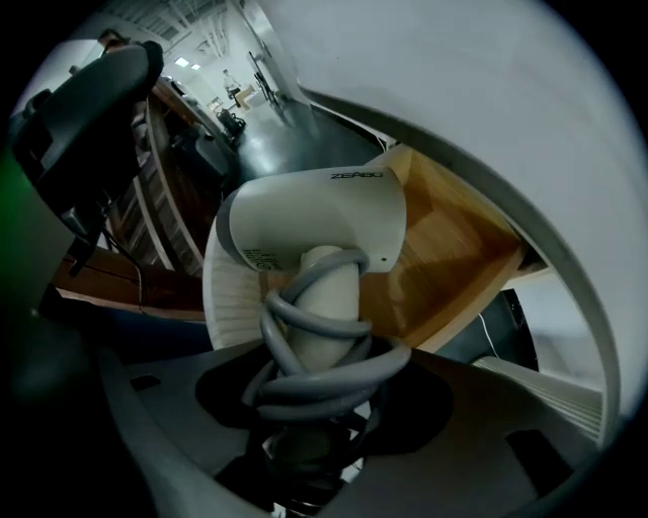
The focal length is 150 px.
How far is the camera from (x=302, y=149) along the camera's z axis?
1459mm

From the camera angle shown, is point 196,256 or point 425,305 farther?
point 196,256

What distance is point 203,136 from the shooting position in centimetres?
97.5

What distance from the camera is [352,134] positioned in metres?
1.317

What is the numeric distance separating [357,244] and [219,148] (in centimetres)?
192.7

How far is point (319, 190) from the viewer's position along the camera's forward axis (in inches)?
3.59

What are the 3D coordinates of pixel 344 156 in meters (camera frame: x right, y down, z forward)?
(0.200, -0.938, 1.251)

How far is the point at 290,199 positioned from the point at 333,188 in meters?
0.029

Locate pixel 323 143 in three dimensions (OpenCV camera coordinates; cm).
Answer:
(0.6, -122.2, 140.3)

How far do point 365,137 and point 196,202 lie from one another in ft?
5.067

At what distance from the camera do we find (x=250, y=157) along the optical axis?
1603 mm

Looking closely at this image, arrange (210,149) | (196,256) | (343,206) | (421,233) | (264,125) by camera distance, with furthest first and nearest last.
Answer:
(264,125) → (210,149) → (196,256) → (421,233) → (343,206)

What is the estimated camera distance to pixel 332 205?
9.0cm

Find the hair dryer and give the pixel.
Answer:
[314, 228]

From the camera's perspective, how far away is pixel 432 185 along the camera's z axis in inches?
7.91

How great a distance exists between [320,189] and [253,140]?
264.0cm

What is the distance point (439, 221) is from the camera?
214 mm

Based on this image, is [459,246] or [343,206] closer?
[343,206]
